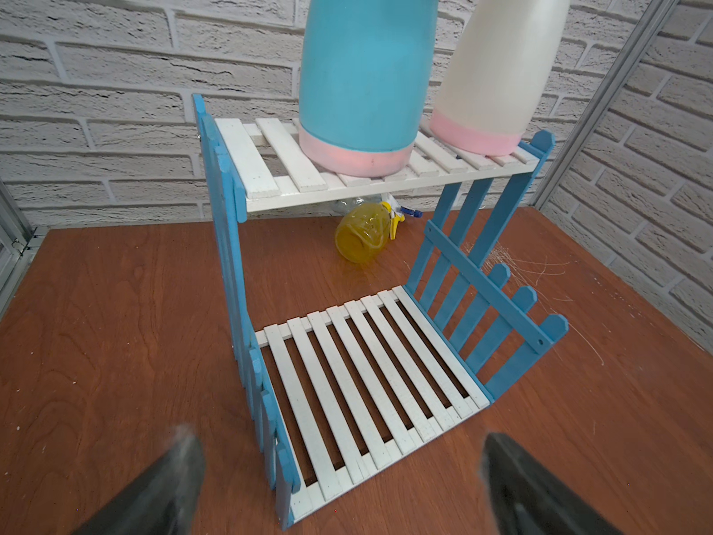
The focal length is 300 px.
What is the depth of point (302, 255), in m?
0.560
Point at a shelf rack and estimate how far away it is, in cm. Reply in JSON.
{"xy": [243, 186], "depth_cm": 17.0}
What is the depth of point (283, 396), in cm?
37.3
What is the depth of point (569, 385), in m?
0.460
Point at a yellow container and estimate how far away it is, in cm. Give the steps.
Pixel: (362, 231)
Edges: (341, 254), (387, 208)
Apparent size = √((387 − 341)² + (254 − 208)²) = 65 px
True size ≈ 12.1 cm
Depth = focal length × true size ÷ apparent size = 300 × 12.1 ÷ 65 = 55.8 cm
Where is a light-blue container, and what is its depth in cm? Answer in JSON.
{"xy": [368, 39], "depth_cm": 15.4}
